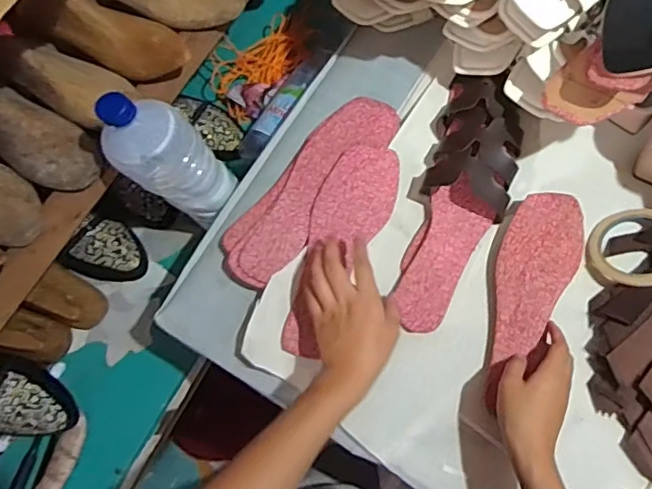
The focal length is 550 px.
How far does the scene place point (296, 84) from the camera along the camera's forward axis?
781 millimetres

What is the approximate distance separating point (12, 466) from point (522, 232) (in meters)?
0.717

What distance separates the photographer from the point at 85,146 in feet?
2.164

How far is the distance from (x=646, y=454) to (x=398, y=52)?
0.546 m

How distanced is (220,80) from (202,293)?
38.7 centimetres

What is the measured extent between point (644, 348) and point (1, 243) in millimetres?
676

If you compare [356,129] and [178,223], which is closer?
[356,129]

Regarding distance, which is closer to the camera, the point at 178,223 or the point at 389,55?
the point at 389,55

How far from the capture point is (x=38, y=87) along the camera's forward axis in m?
0.655

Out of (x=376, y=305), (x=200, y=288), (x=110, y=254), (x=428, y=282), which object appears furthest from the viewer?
(x=110, y=254)

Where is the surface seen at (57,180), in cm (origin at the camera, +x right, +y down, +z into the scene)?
(-29.1, -7.5, 65.7)

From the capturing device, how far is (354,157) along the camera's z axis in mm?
635

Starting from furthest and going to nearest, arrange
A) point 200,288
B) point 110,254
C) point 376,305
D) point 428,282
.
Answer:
point 110,254, point 200,288, point 428,282, point 376,305

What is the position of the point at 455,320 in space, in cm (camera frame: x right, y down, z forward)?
(14.2, 8.2, 59.1)

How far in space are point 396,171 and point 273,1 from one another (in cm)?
50.6

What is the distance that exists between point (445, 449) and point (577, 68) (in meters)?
0.415

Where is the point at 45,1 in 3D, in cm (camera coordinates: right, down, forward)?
(-35.3, -31.4, 73.2)

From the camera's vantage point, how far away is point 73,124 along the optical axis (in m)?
0.666

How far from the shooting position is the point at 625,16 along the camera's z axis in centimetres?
45.6

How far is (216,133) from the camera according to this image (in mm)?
839

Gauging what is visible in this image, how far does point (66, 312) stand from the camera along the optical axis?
0.791 meters

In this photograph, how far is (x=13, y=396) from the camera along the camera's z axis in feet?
2.520
